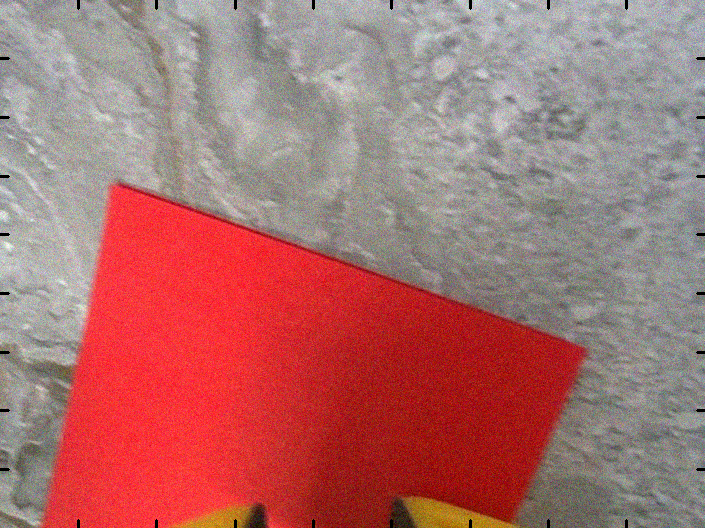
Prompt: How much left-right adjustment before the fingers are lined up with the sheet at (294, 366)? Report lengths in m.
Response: Left by 0.006 metres.

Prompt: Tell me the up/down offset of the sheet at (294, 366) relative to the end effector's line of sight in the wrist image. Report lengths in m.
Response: Up by 0.022 metres.

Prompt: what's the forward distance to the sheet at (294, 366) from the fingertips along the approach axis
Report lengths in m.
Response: 0.018 metres.

